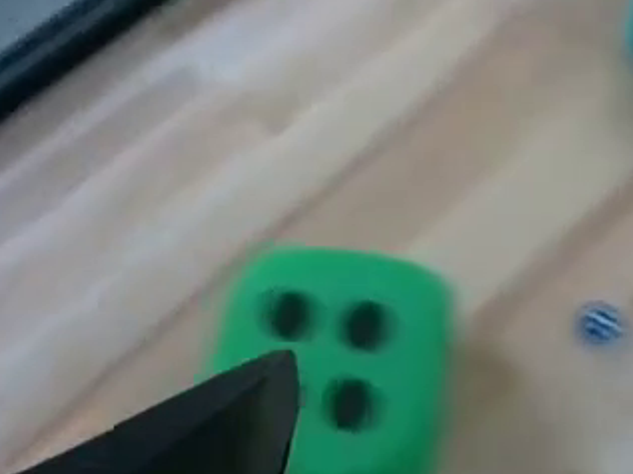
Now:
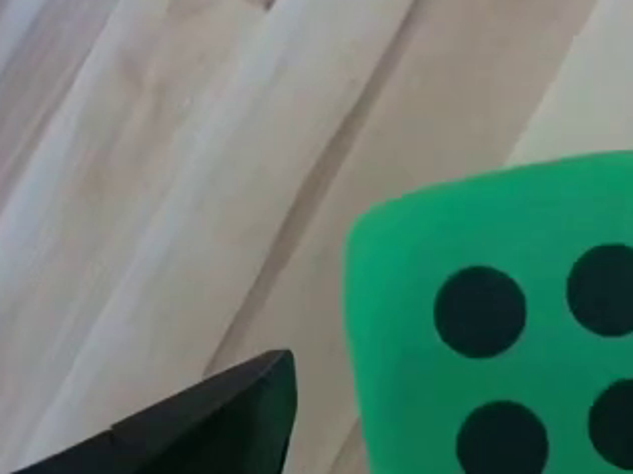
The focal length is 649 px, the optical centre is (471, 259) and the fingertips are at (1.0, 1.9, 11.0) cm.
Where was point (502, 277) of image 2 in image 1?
[315, 300]
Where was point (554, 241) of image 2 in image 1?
[351, 290]
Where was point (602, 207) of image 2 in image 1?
[387, 283]
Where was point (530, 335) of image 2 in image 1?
[314, 335]
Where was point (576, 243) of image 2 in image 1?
[360, 295]
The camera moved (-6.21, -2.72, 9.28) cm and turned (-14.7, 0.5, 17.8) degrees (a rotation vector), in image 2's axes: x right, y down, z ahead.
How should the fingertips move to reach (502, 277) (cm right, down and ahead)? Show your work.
In image 1: (315, 300)
Lens distortion: small
With the camera's turn undone = (315, 300) rotated by (14.7, -0.5, -17.8) degrees = (302, 182)
Parallax in x = 302 - 502 = -200 px
Pixels from centre = 302 - 471 = -169 px
Depth = (focal length * move right - pixels from centre * move ahead) / parallax = (649 * (-6.21) - (-169) * 9.28) / (-200) = (-4030.29 - (-1568.32)) / (-200) = -2461.97 / (-200) = 12.3 cm
Right of the camera = (x - centre x) * depth / focal length = (502 - 471) * 12.3 / 649 = 0.6 cm
Down from the camera = (y - centre y) * depth / focal length = (277 - 259) * 12.3 / 649 = 0.3 cm
From the fingertips = (right, down, depth) - fingertips = (0.6, 0.3, 12.3) - (1.0, 1.9, 11.0) = (-0.4, -1.6, 1.3) cm
Would the fingertips close on that exact spot? no
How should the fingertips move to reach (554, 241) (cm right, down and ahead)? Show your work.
In image 1: (351, 290)
Lens distortion: small
With the camera's turn undone = (351, 290) rotated by (14.7, -0.5, -17.8) degrees = (333, 161)
Parallax in x = 333 - 554 = -221 px
Pixels from centre = 333 - 471 = -138 px
Depth = (focal length * move right - pixels from centre * move ahead) / parallax = (649 * (-6.21) - (-138) * 9.28) / (-221) = (-4030.29 - (-1280.64)) / (-221) = -2749.65 / (-221) = 12.4 cm
Right of the camera = (x - centre x) * depth / focal length = (554 - 471) * 12.4 / 649 = 1.6 cm
Down from the camera = (y - centre y) * depth / focal length = (241 - 259) * 12.4 / 649 = -0.3 cm
From the fingertips = (right, down, depth) - fingertips = (1.6, -0.3, 12.4) - (1.0, 1.9, 11.0) = (0.6, -2.2, 1.4) cm
Would the fingertips close on that exact spot? no
